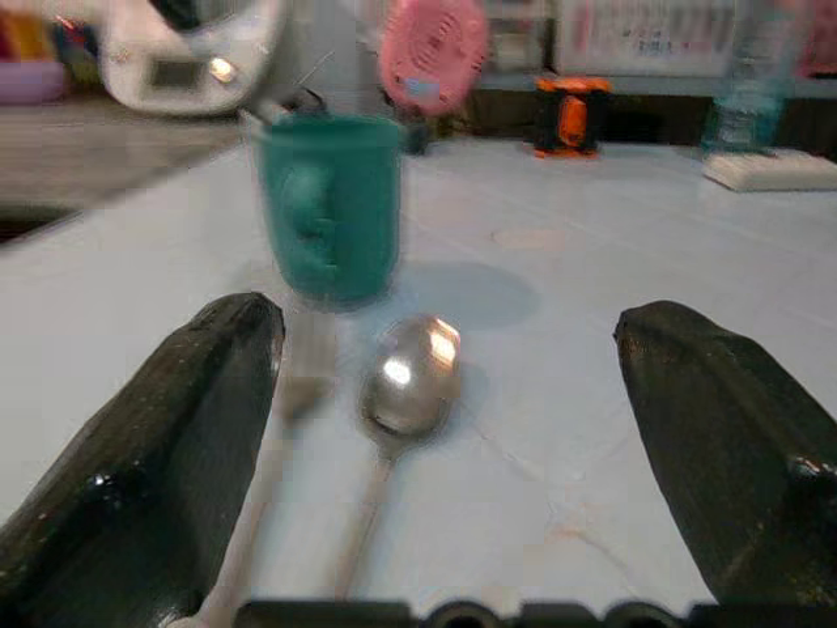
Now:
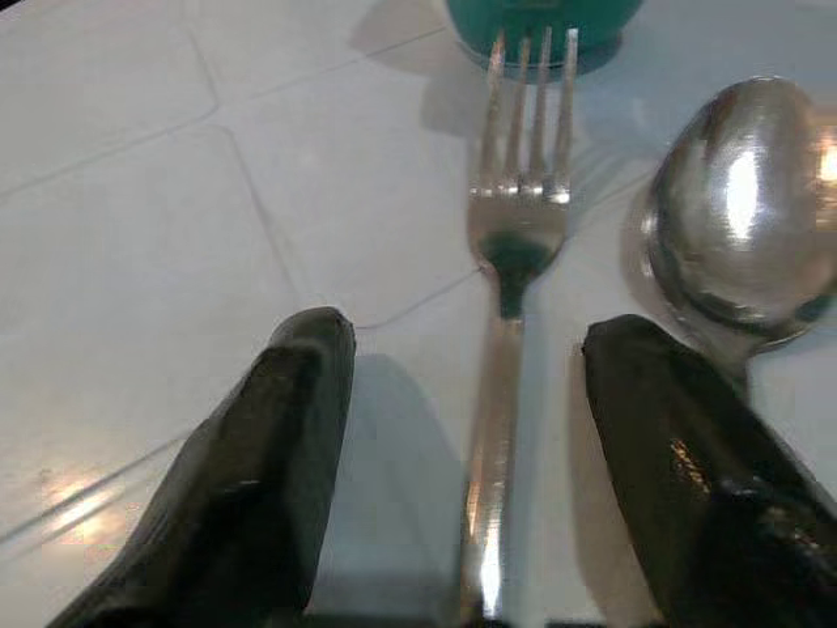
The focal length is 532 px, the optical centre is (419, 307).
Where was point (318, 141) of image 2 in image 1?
hidden
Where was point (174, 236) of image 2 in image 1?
[106, 396]
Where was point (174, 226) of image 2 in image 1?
[107, 391]
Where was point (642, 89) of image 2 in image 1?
[393, 313]
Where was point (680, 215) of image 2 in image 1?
[377, 369]
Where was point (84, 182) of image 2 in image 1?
[50, 371]
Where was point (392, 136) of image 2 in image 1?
hidden
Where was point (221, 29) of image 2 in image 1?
[150, 283]
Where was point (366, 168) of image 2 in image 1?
hidden
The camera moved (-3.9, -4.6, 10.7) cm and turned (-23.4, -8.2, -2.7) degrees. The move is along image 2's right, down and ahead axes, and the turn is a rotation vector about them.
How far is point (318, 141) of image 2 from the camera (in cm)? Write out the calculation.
Match in image 1: hidden, so can't triangulate
Depth: about 15.4 cm
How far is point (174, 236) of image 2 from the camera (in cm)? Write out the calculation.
Match in image 1: (106, 396)
Lens distortion: small
With the camera's turn undone = (106, 396) rotated by (23.4, 8.2, 2.7) degrees = (198, 164)
Shift in y = 164 - 236 = -72 px
Pixels from centre = 164 - 307 = -143 px
Depth = (focal length * move down - pixels from centre * move ahead) / shift = (532 * (-4.6) - (-143) * 10.7) / (-72) = (-2447.2 - (-1530.1)) / (-72) = -917.1 / (-72) = 12.7 cm
